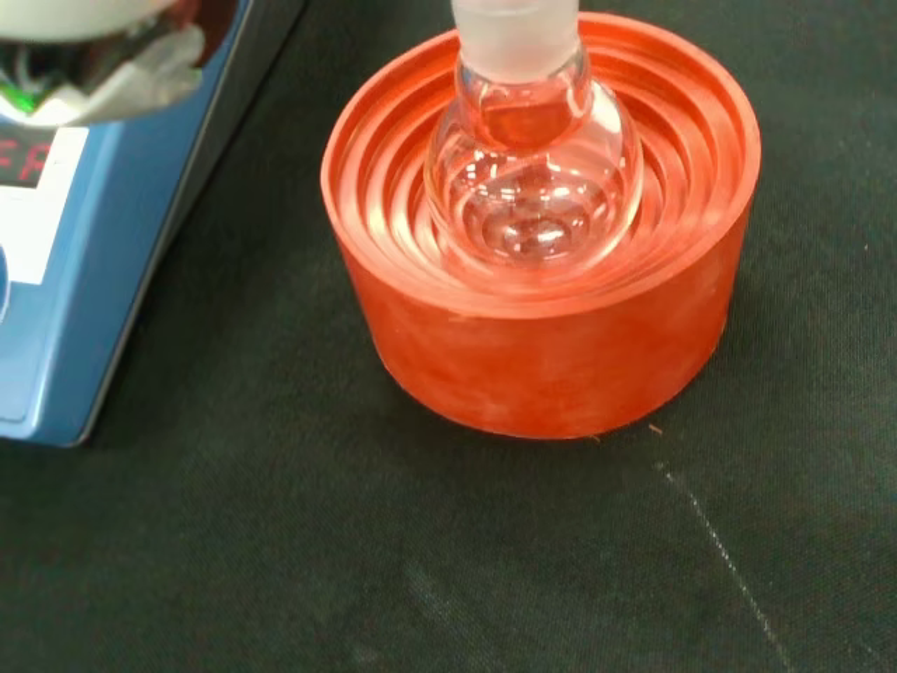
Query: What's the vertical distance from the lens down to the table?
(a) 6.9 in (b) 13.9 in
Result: a
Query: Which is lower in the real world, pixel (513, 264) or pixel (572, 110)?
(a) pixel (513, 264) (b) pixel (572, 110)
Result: a
